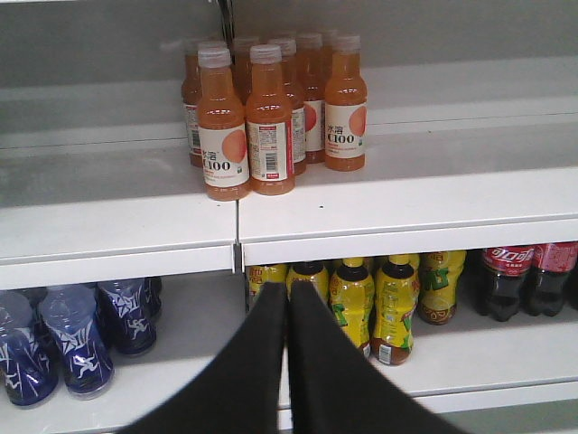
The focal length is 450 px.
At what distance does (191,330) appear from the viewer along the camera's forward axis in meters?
0.821

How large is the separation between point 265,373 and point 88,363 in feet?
2.287

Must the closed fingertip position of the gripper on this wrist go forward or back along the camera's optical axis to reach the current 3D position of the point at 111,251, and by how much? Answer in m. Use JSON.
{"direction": "forward", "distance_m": 0.399}

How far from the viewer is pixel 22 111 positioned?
2.531 feet

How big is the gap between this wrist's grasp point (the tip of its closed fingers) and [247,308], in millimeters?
769

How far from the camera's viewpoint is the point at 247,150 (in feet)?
2.001

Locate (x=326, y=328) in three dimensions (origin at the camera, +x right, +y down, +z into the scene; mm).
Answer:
(8, 26, 91)

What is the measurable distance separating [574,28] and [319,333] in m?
0.932

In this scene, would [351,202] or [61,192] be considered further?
[61,192]

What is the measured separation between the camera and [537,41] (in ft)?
2.633

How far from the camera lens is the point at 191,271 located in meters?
0.524

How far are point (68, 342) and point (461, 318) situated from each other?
2.143 feet

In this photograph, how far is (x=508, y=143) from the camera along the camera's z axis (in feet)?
2.573

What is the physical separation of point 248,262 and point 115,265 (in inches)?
6.01

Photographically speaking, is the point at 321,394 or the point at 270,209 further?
the point at 270,209

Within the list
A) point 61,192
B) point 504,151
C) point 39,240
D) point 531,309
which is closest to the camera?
point 39,240

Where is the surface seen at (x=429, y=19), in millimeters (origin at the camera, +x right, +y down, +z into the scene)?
(241, -314, 768)

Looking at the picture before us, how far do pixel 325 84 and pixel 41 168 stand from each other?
48.3cm

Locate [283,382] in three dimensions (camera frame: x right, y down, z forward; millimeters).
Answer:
(-1, 40, 100)

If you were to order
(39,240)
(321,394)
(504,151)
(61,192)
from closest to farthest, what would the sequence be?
(321,394) < (39,240) < (61,192) < (504,151)

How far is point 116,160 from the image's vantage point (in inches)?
30.20

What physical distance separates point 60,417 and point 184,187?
386 mm

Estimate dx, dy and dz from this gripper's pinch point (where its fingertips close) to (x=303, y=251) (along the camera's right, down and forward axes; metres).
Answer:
(0.019, 0.029, 0.417)

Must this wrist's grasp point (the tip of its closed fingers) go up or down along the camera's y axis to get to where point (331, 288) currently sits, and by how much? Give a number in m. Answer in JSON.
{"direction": "down", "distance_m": 0.101}

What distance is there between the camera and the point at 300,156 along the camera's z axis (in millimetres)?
682

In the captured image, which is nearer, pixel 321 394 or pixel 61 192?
pixel 321 394

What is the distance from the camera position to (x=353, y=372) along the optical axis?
0.248 feet
